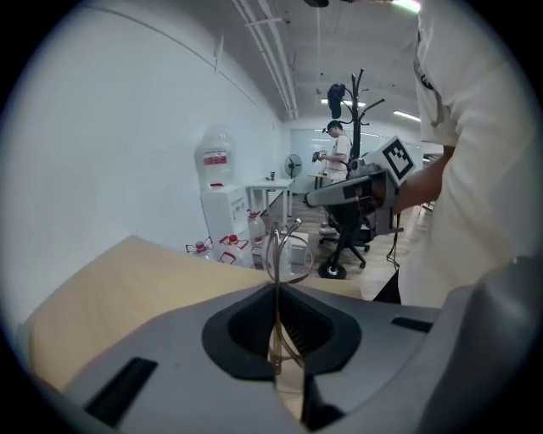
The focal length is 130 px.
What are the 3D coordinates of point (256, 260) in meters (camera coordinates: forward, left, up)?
(1.397, 0.198, -0.490)

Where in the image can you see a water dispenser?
(222,211)

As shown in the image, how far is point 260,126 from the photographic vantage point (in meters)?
2.131

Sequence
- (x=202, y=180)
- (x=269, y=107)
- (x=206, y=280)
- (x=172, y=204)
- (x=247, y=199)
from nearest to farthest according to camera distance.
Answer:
(x=206, y=280)
(x=172, y=204)
(x=202, y=180)
(x=247, y=199)
(x=269, y=107)

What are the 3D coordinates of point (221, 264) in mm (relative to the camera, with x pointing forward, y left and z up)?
(351, 155, -141)

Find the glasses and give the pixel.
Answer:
[278,254]

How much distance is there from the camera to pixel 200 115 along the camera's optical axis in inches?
33.08

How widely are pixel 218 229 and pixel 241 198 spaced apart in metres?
0.346

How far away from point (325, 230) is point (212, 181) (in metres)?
1.658

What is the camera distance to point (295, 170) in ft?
13.750

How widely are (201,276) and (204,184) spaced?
0.900m

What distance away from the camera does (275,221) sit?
8.290 ft

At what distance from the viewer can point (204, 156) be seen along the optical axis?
879mm

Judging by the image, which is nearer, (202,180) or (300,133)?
(202,180)

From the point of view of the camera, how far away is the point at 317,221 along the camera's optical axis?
2333 millimetres

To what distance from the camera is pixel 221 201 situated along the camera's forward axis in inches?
38.05

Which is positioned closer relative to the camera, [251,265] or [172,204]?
[172,204]

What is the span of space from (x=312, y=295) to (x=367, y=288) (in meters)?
1.293

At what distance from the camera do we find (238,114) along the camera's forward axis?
1.393m
